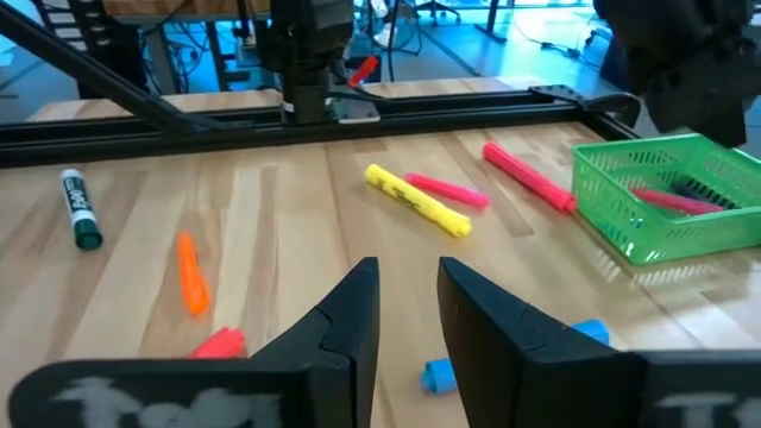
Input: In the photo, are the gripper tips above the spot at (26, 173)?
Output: no
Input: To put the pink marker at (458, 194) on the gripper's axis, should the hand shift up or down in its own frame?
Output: down
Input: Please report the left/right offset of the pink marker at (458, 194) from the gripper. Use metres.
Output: right 0.065
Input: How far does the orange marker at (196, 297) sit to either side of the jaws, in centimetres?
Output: left 13.8
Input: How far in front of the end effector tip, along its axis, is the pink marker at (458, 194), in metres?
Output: 0.257
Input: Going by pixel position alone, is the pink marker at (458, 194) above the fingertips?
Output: yes
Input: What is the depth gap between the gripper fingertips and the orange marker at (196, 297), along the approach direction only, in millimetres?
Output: 135
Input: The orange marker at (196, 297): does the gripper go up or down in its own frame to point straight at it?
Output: down
